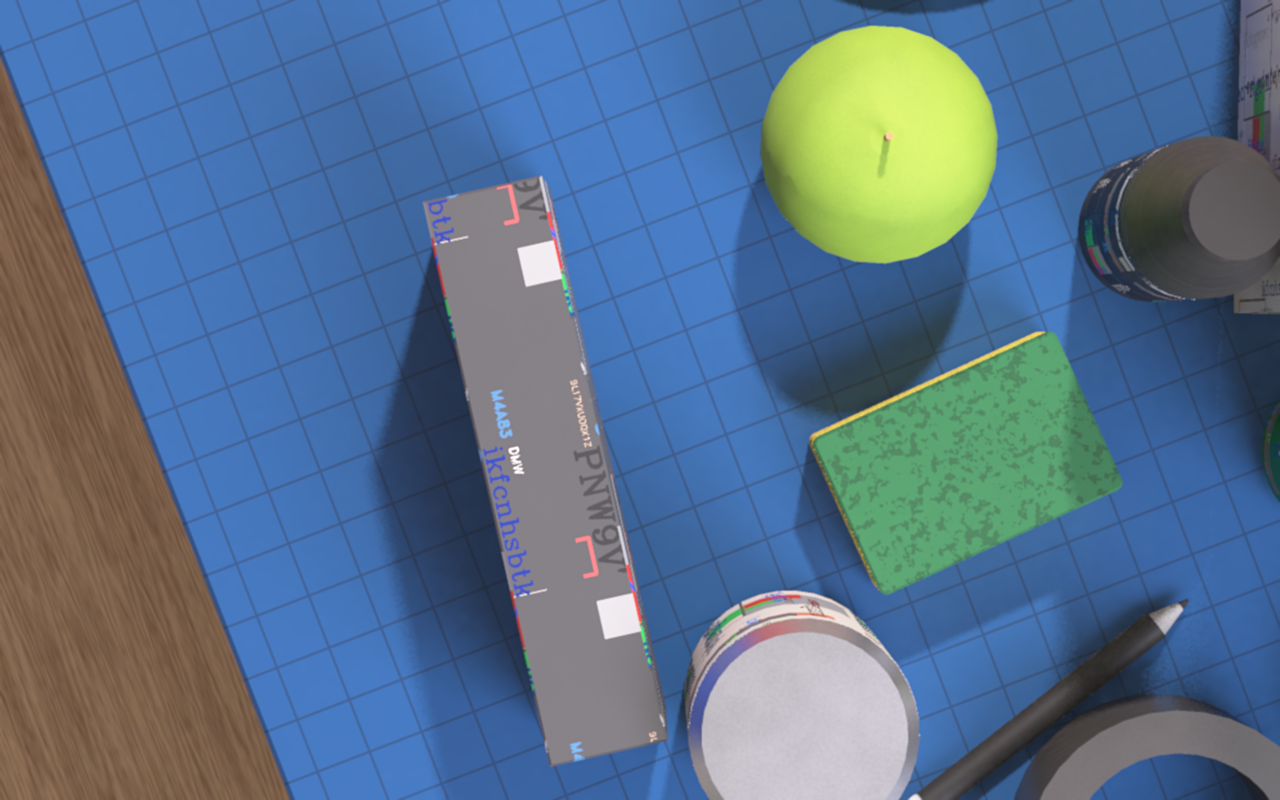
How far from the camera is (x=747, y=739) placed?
0.938 meters

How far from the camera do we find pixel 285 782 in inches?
41.36

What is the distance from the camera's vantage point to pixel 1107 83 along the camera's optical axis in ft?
3.423

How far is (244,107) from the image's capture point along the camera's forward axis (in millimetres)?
1044

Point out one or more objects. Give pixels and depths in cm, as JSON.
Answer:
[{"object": "can", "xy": [798, 705], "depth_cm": 93.8}, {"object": "bottle", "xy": [1183, 221], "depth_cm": 90.1}]

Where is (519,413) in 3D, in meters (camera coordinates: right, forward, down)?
(-0.039, 0.957, 0.004)

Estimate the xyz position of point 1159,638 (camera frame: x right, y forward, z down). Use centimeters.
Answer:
(18.4, 103.9, 8.4)

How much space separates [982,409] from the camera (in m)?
1.015

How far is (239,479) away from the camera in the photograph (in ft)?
3.435

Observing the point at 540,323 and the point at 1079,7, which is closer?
the point at 540,323

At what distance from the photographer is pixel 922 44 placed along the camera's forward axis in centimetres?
98.7

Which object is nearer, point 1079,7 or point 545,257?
point 545,257

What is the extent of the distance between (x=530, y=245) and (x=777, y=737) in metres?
0.178

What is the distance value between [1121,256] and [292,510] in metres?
0.306

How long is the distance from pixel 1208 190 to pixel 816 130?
0.144 m

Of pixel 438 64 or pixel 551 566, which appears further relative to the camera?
pixel 438 64

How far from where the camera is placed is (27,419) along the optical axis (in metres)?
1.823

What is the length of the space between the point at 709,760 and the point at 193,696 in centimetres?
94.0
